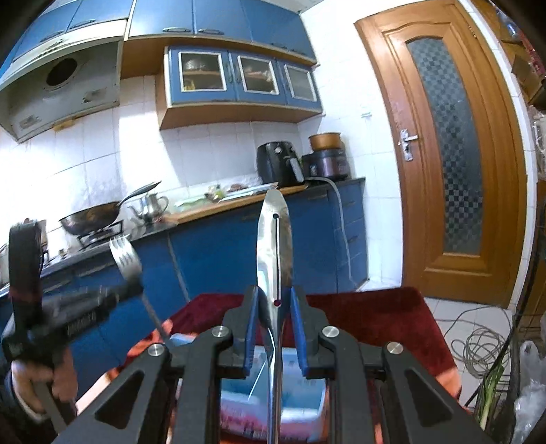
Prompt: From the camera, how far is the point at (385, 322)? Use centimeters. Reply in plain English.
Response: The point at (385, 322) lies at roughly 30.4 centimeters from the camera.

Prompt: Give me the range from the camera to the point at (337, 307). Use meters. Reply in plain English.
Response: In camera coordinates, the point at (337, 307) has a depth of 0.389 meters.

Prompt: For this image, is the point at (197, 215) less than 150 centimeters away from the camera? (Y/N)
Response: Y

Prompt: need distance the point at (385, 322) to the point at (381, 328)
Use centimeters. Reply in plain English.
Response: The estimated distance from the point at (381, 328) to the point at (385, 322) is 1.7 centimeters.

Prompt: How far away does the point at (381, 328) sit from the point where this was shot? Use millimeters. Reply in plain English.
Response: Relative to the camera, the point at (381, 328) sits at a depth of 295 millimeters.

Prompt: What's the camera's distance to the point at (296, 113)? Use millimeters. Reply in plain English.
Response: In this image, the depth of the point at (296, 113) is roughly 1360 millimeters.

